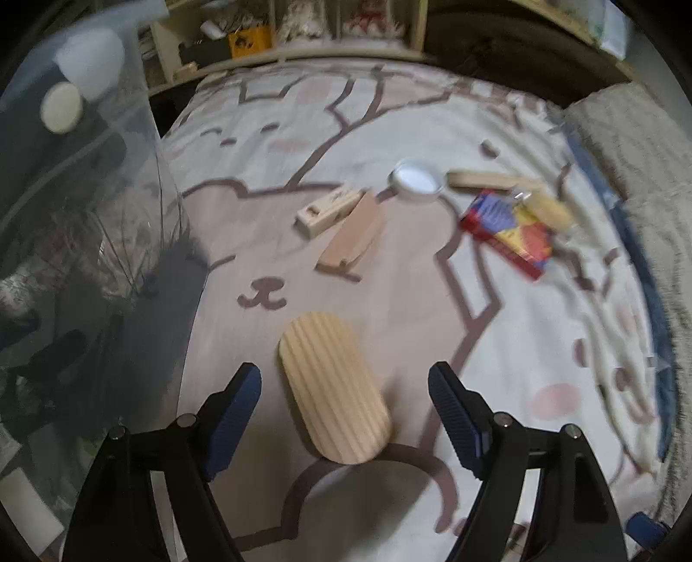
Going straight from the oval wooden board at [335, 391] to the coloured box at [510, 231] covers one hundred ninety-seven millimetres.
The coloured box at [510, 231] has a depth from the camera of one hundred ninety-eight millimetres.
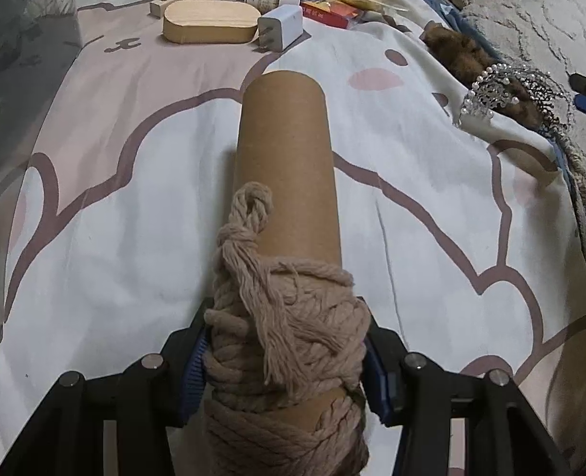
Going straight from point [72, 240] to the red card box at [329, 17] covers three hundred sixteen millimetres.
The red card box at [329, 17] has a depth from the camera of two hundred fifty-two millimetres.
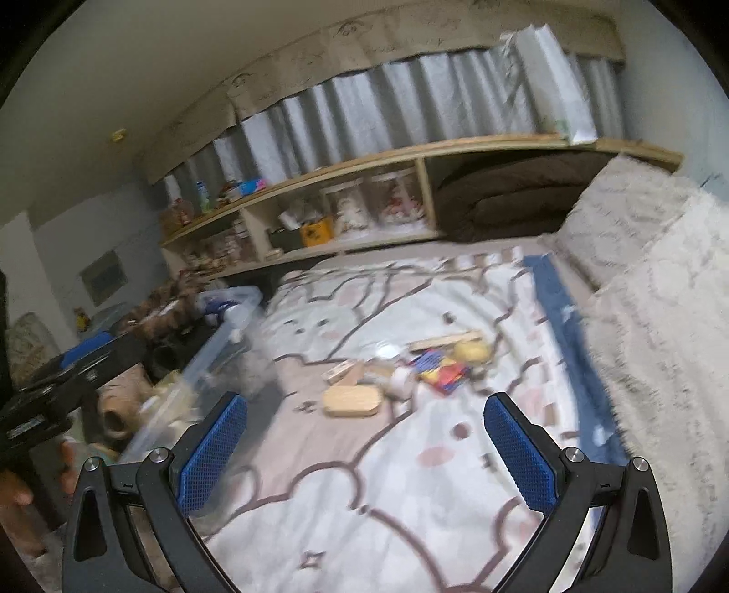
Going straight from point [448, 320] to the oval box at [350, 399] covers two hundred forty-nine millimetres.
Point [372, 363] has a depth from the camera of four hundred ninety-nine millimetres.
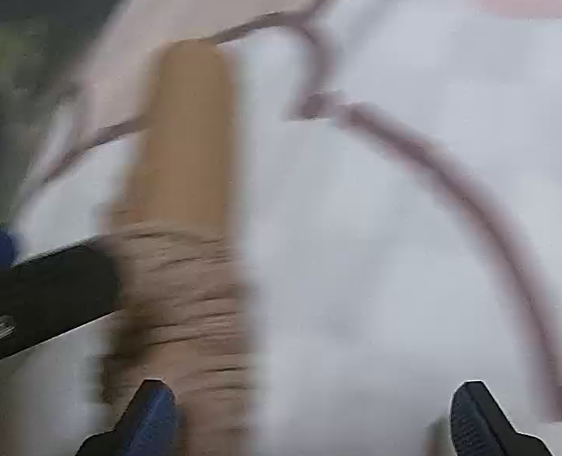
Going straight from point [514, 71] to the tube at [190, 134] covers one hundred twenty-four millimetres.
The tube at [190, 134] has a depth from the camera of one hundred seventy-three millimetres.
